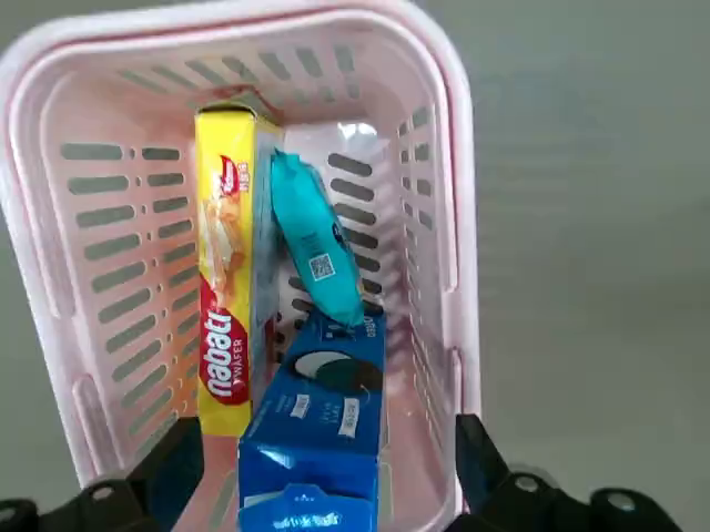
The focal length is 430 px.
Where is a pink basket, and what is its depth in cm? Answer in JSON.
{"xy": [363, 82], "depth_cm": 24.2}
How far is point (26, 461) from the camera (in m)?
0.39
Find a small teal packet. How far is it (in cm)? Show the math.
Pixel: (324, 259)
Opposite edges: (280, 152), (351, 326)
Span in pixels = √((351 − 280)² + (326 − 152)²) = 188 px
True span ≈ 12.4 cm
Distance = focal length × true span / span in pixels = 430 × 12.4 / 188 = 28.4 cm
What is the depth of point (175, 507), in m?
0.12
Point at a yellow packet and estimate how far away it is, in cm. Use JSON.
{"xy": [235, 141], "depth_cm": 22.7}
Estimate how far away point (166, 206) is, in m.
0.29
